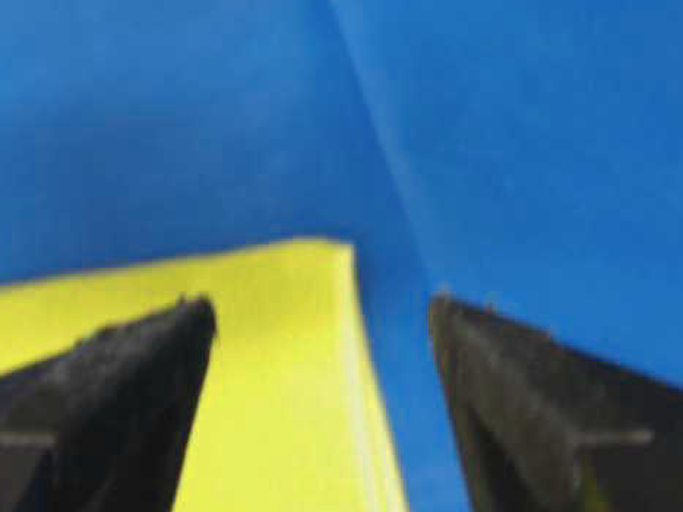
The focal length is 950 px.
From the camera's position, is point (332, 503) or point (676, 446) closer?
point (676, 446)

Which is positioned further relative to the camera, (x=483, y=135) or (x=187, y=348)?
(x=483, y=135)

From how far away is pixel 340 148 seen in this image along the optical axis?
354 mm

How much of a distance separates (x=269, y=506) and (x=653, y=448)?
238 mm

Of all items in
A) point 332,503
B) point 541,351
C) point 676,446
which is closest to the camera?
point 676,446

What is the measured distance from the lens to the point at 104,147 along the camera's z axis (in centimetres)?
34.6

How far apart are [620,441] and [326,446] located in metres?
0.236

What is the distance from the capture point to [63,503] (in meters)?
0.088

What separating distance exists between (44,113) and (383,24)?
0.436 ft

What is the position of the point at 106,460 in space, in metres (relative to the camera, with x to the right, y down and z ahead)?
(-0.025, 0.022, 0.100)

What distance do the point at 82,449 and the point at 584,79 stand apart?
0.315m

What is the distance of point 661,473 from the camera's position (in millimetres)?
81

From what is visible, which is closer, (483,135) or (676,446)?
(676,446)

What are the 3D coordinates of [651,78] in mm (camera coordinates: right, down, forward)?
(121, -69, 373)

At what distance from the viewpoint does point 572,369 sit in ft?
0.362

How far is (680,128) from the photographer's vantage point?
0.367 meters

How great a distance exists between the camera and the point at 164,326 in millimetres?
131

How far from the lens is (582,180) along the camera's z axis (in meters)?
0.358

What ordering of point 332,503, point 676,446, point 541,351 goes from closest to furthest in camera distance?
1. point 676,446
2. point 541,351
3. point 332,503

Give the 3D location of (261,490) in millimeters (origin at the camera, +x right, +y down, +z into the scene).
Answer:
(-26, 77, 311)

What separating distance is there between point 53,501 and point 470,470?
65 millimetres

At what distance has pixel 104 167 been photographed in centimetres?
34.3

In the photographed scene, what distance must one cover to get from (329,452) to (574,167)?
5.57 inches
